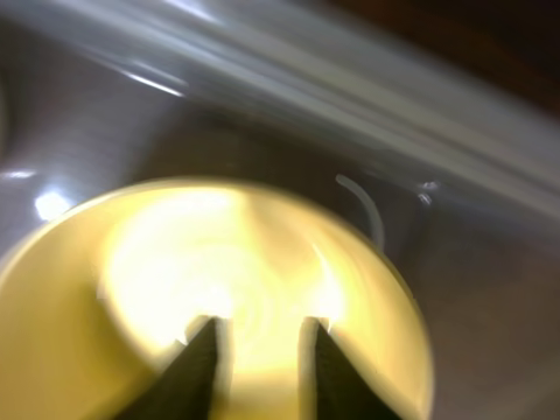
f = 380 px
In the wrist camera view, aligning the jaws with the yellow bowl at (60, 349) takes a move of 0.07 m to the left and 0.03 m down.
